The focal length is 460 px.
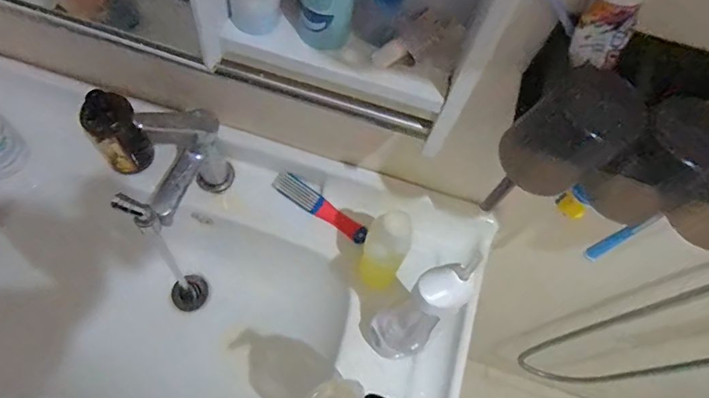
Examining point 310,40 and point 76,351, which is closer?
point 310,40

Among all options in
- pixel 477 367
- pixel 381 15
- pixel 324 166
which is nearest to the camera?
pixel 381 15

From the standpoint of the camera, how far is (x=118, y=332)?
0.668 metres

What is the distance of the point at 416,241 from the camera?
65.2cm

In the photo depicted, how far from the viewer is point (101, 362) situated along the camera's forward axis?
2.133ft

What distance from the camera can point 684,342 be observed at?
2.844 ft

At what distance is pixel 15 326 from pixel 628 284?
2.980ft

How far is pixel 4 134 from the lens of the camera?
0.578 metres

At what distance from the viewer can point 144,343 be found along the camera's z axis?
67.5 centimetres

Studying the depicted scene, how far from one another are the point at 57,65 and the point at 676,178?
0.806 metres

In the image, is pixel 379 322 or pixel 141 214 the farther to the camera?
pixel 379 322

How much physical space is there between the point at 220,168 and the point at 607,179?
471mm

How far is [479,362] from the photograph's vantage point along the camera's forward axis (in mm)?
1372

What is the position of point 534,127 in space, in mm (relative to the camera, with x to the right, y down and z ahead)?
(147, -59, 396)

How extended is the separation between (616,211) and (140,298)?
632 mm

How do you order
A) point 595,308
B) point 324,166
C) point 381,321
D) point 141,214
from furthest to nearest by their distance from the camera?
point 595,308
point 324,166
point 381,321
point 141,214

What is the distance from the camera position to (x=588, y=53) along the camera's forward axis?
0.371m

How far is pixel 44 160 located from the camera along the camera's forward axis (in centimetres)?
62.2

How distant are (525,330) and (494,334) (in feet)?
0.313

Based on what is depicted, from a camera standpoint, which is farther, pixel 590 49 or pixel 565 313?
pixel 565 313

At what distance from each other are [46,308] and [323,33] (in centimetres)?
57.3

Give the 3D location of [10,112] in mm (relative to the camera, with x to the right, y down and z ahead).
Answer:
(-453, -114, 580)

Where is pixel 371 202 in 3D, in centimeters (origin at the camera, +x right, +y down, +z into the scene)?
(2.3, 0.5, 65.7)
